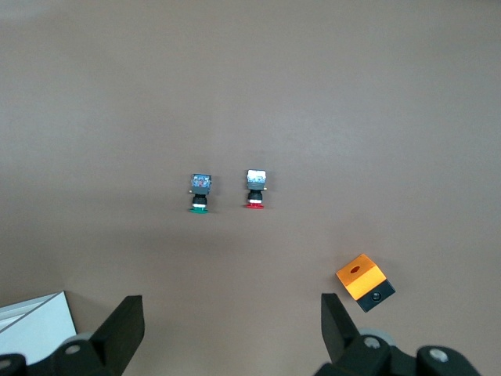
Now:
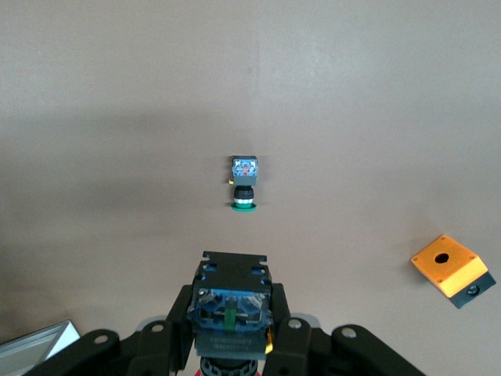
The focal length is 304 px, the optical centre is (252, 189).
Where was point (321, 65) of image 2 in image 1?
[259, 116]
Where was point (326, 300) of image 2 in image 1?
[265, 302]
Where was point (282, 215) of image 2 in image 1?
[229, 222]
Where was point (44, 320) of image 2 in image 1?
[45, 288]
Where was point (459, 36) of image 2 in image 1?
[357, 102]
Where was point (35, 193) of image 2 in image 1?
[60, 189]
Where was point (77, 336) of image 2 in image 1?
[66, 305]
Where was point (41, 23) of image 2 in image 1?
[86, 83]
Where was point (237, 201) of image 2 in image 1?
[193, 205]
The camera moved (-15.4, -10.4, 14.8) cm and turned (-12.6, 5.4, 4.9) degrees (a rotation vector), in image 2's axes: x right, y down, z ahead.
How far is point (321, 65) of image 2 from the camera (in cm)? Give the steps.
In image 1: (259, 116)
Lens distortion: small
Corrected for the turn = (259, 116) rotated by (12.6, -5.4, -4.9) degrees = (220, 41)
Parallax in x = 220 − 321 = -101 px
Pixels from centre = 220 − 252 = -32 px
Depth = (focal length × move right − pixels from centre × move ahead) / parallax = (304 × (-15.4) − (-32) × 14.8) / (-101) = (-4681.6 − (-473.6)) / (-101) = -4208 / (-101) = 41.7 cm
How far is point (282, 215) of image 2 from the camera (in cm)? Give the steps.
In image 1: (229, 222)
Lens distortion: small
Corrected for the turn = (229, 222) rotated by (12.6, -5.4, -4.9) degrees = (200, 158)
Parallax in x = 200 − 282 = -82 px
Pixels from centre = 200 − 252 = -52 px
Depth = (focal length × move right − pixels from centre × move ahead) / parallax = (304 × (-15.4) − (-52) × 14.8) / (-82) = (-4681.6 − (-769.6)) / (-82) = -3912 / (-82) = 47.7 cm
